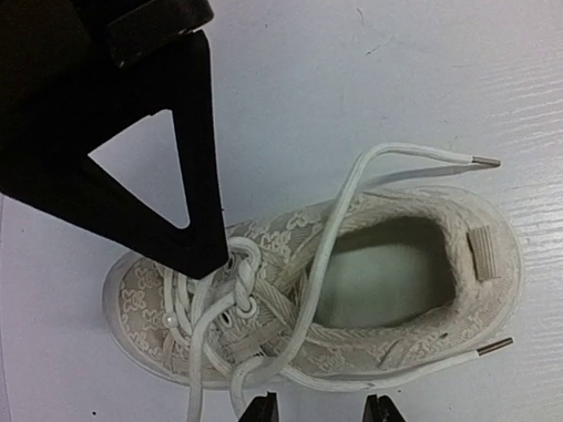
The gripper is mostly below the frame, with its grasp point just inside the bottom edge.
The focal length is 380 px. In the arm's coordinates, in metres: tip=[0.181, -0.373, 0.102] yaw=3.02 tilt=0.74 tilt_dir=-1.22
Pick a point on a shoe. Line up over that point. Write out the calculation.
Shoe: at (405, 301)
Spot straight below the gripper: (372, 376)
Error right in the picture ~ 0.009 m
Error up in the picture ~ 0.028 m
Picture right, in the arm's axes = (cos(yaw), sin(yaw)) = (cos(3.02), sin(3.02)) = (-0.993, 0.121)
Picture up, in the arm's axes = (-sin(yaw), cos(yaw)) = (-0.121, -0.993)
Move = error right * picture right + error up * picture up = 0.009 * (-0.993, 0.121) + 0.028 * (-0.121, -0.993) = (-0.012, -0.027) m
New position = tip + move = (0.181, -0.373) + (-0.012, -0.027) = (0.169, -0.400) m
Length of the move = sqrt((-0.012)**2 + (-0.027)**2) = 0.030 m
Already lined up (within 0.02 m)? 0.030 >= 0.02, so no
